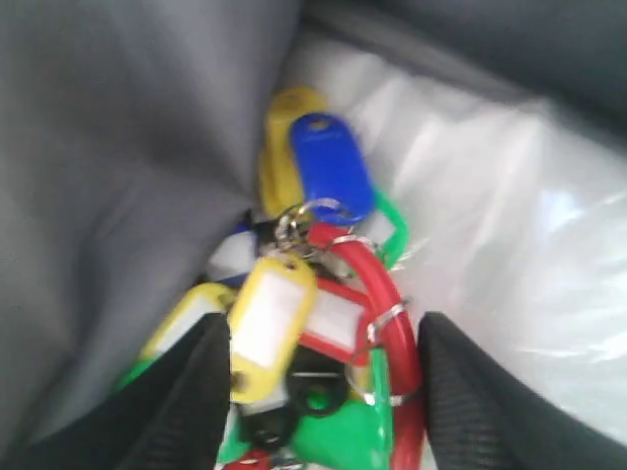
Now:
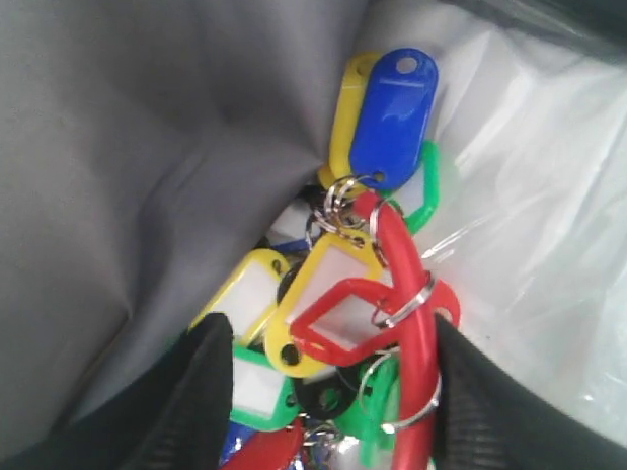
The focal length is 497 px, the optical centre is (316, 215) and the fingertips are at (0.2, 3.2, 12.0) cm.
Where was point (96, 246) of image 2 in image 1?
[36, 290]
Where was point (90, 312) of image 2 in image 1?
[35, 353]
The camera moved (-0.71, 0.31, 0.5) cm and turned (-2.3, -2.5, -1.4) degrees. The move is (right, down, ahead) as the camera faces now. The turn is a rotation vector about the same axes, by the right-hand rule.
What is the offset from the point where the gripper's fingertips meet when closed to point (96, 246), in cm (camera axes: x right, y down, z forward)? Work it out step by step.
Match in image 1: (36, 290)
Lens distortion: too large to triangulate
Depth by eye ≈ 18.4 cm
Right of the camera ≈ -8.0 cm
Down from the camera ≈ 1.1 cm
From the fingertips = (right, down, depth) − fingertips = (-8.0, 1.1, 18.4) − (0.2, 3.2, 12.0) = (-8.2, -2.1, 6.4) cm
If I closed now, would that point be between the fingertips? no
